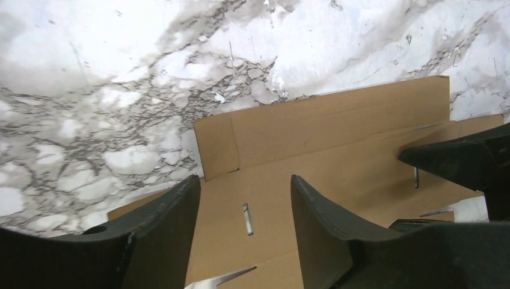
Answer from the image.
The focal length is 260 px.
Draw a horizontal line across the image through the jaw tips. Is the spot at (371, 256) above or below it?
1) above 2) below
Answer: 2)
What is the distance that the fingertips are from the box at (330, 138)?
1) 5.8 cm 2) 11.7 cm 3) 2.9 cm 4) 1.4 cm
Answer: 2)
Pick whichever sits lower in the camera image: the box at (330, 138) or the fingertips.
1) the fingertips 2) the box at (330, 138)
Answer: 1)
